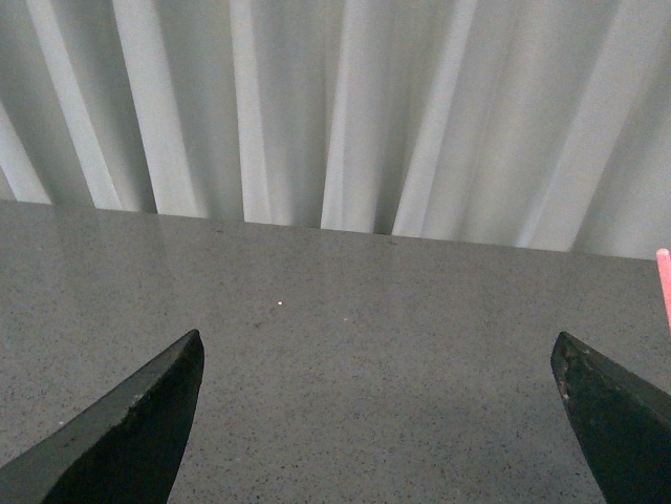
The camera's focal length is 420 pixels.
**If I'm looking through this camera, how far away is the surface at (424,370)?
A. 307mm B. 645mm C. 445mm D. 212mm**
C

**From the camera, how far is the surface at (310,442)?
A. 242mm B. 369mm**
B

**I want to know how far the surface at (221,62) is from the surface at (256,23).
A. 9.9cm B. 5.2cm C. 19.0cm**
A

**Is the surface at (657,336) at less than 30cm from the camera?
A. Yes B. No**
B

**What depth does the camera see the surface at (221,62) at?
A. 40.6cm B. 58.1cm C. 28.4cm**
B

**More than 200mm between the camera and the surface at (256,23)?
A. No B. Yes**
B

